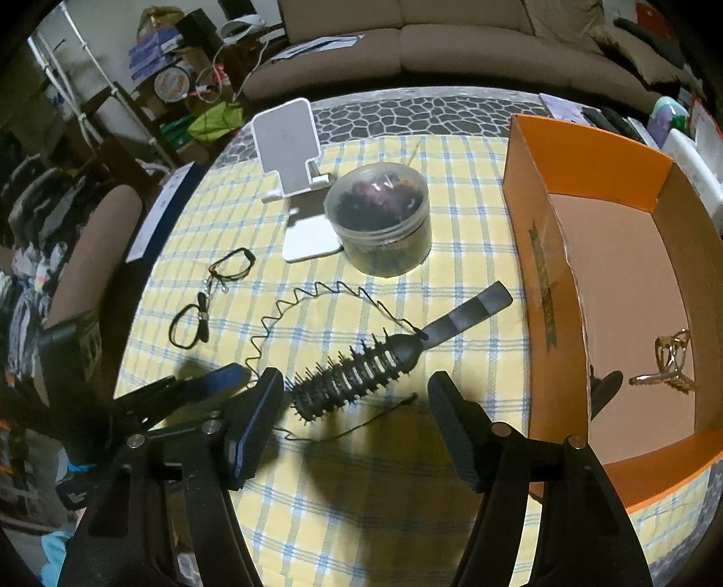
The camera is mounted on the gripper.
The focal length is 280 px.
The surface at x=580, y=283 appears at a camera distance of 7.5 in.
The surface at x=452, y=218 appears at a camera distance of 9.9 in.
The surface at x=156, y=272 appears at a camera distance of 13.1 in.
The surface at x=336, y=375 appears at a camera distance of 8.0 in.
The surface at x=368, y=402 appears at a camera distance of 7.7 in.
